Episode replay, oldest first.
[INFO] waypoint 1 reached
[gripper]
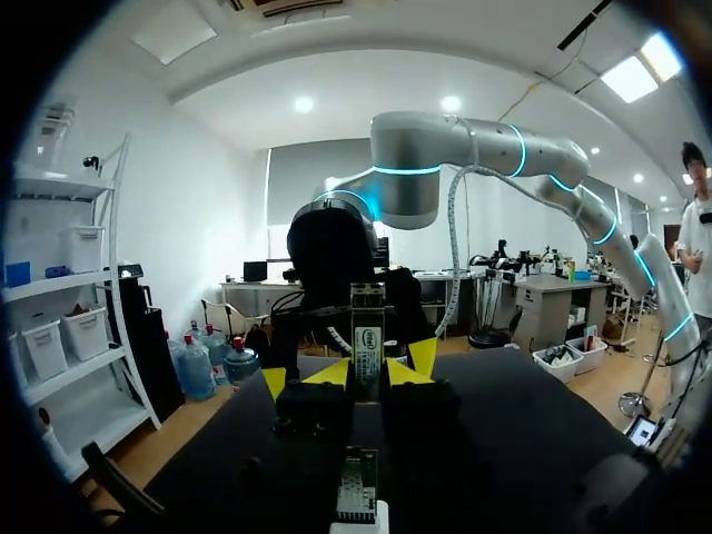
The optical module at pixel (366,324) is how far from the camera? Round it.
approx. 0.1 metres
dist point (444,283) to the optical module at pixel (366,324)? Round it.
approx. 2.6 metres
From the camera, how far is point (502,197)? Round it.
approx. 2.6 metres
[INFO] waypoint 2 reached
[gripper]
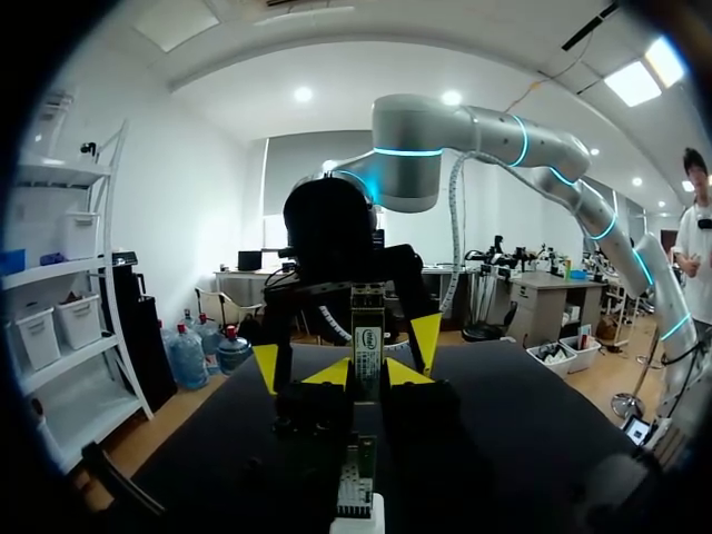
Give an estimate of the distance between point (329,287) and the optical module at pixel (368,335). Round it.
approx. 0.1 metres
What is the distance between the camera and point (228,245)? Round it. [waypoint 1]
approx. 2.5 metres
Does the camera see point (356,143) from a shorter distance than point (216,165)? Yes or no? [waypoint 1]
no
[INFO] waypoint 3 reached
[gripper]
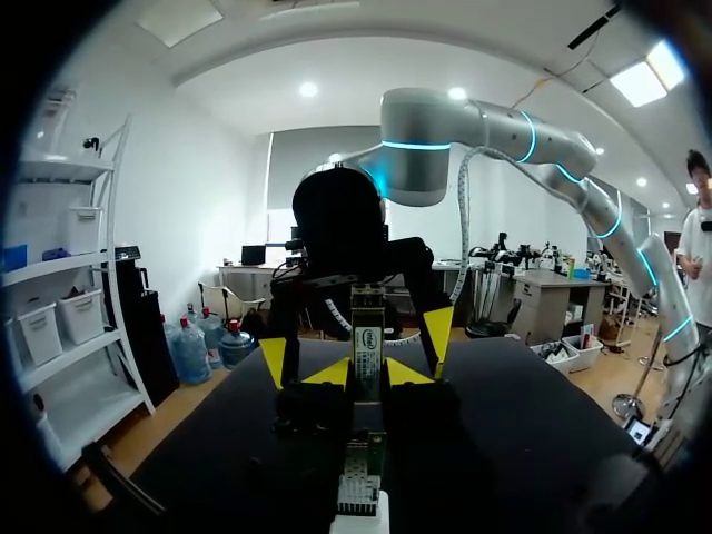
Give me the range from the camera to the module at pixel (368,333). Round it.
approx. 0.1 metres
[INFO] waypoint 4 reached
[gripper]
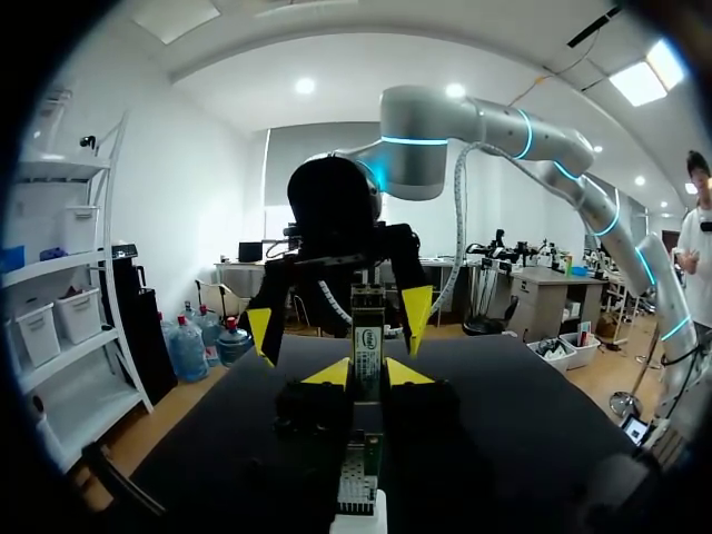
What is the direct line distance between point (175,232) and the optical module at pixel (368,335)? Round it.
approx. 2.4 metres
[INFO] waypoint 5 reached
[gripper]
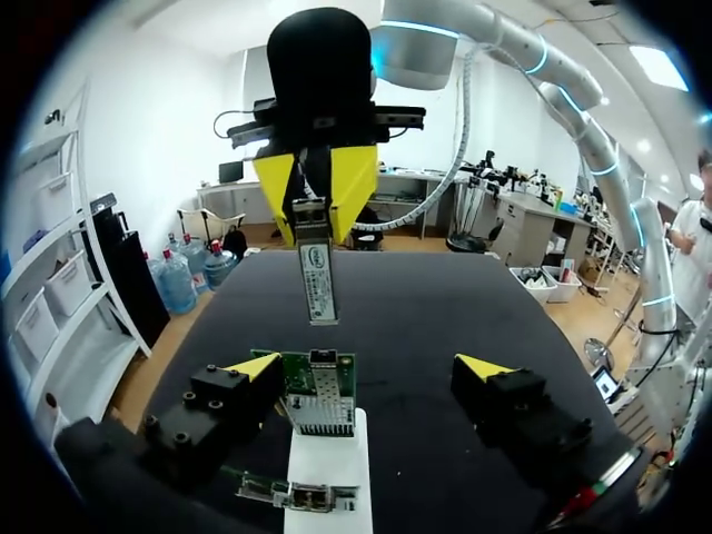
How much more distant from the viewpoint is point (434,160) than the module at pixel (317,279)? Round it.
approx. 2.4 metres
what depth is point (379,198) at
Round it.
approx. 2.5 metres
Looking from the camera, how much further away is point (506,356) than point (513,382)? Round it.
approx. 0.2 metres
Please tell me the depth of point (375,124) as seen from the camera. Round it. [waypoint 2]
approx. 0.3 metres
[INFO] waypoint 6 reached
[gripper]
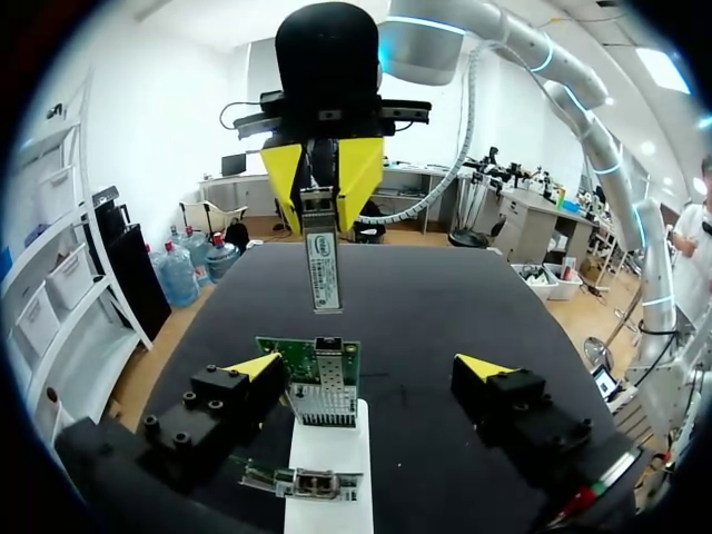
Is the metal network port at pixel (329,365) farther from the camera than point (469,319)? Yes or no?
no
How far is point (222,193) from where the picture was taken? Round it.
approx. 2.5 metres
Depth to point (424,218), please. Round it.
approx. 2.7 metres
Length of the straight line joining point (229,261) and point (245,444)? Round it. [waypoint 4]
approx. 2.6 metres
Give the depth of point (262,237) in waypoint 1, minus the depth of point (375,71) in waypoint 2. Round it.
1.5 metres
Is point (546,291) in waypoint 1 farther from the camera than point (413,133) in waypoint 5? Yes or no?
no
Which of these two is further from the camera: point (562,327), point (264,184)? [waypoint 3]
point (264,184)
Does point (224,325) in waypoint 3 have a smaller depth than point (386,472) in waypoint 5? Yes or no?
no
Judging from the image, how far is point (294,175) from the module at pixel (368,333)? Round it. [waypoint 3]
approx. 3.2 metres
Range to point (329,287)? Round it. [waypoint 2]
approx. 0.2 metres
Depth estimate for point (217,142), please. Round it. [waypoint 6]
approx. 2.1 metres
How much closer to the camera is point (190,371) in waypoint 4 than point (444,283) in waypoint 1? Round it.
1.3 metres
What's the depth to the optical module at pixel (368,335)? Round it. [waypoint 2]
approx. 0.1 metres
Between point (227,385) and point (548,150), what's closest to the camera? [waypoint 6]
point (227,385)
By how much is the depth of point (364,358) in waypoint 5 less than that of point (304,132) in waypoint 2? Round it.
2.4 metres
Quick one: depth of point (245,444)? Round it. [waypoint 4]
approx. 0.2 metres
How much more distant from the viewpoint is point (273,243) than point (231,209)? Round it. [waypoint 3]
approx. 0.4 metres
